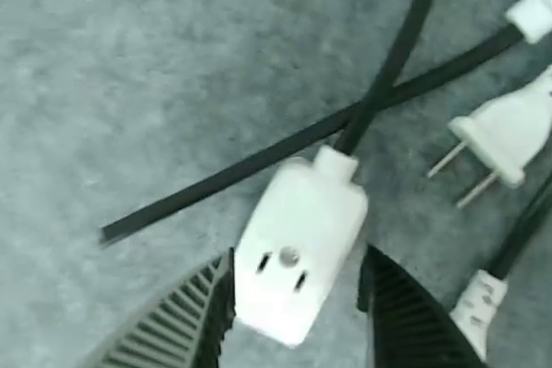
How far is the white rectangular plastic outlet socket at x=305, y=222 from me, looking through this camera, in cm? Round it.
14
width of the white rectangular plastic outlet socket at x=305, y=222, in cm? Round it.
3
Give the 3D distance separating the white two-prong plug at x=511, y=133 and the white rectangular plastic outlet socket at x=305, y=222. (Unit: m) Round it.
0.07
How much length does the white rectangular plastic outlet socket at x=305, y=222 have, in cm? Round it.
6
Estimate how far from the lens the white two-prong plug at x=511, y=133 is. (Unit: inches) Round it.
6
